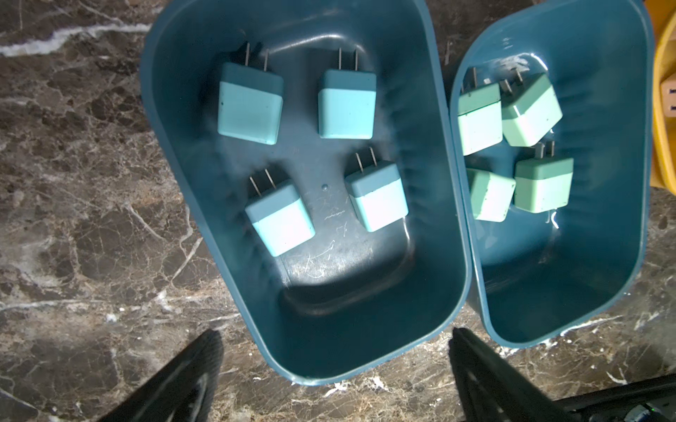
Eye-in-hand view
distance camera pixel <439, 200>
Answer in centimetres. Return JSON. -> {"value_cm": 18.0}
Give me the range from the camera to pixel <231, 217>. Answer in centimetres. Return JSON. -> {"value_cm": 17.2}
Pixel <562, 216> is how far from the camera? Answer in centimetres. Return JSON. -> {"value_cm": 25.9}
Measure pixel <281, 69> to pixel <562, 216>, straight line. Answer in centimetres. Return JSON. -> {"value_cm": 32.0}
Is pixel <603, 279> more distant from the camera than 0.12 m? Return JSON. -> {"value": true}
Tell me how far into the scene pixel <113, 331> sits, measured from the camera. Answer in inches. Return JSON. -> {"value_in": 8.0}
